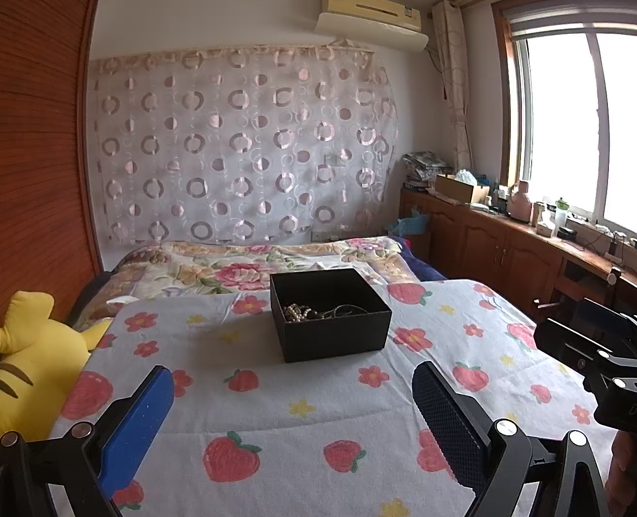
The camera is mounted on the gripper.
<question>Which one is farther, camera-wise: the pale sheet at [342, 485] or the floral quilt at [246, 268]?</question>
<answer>I think the floral quilt.</answer>
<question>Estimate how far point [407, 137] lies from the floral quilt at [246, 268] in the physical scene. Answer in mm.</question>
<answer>Around 1796 mm.</answer>
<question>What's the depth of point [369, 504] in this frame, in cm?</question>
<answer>I'd estimate 16.6 cm.</answer>
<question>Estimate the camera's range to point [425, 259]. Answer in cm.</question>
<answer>Its depth is about 207.7 cm.</answer>
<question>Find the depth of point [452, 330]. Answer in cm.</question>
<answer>Around 39.6 cm.</answer>
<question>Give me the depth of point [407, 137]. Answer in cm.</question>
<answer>Approximately 225.9 cm.</answer>
